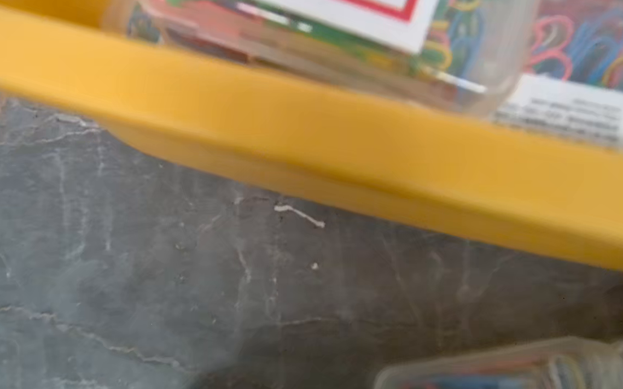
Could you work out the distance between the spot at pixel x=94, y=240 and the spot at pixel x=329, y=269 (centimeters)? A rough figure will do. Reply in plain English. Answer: The spot at pixel x=94, y=240 and the spot at pixel x=329, y=269 are 7 centimeters apart.
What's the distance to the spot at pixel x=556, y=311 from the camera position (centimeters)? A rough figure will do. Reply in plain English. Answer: The depth of the spot at pixel x=556, y=311 is 11 centimeters.
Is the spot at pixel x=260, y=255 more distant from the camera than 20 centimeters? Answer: No
